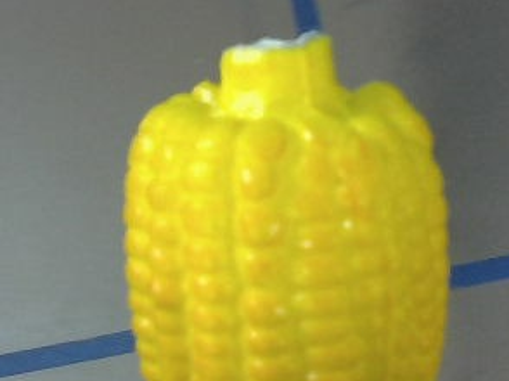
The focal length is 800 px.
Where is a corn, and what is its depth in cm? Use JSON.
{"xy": [288, 239], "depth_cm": 10.9}
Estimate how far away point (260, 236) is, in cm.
10.8
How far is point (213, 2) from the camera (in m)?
0.319
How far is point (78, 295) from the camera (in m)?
0.336
